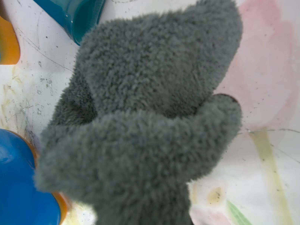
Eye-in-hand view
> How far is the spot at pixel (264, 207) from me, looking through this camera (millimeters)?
116 mm or so.
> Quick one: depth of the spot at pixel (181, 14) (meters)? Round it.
I'd estimate 0.06 m.
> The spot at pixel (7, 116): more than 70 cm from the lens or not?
nope
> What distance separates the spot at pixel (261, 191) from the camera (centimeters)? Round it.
It's 12 cm away.
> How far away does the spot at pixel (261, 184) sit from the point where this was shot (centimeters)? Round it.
Looks like 12 cm.
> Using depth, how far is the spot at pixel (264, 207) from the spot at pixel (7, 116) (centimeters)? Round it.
roughly 52 cm
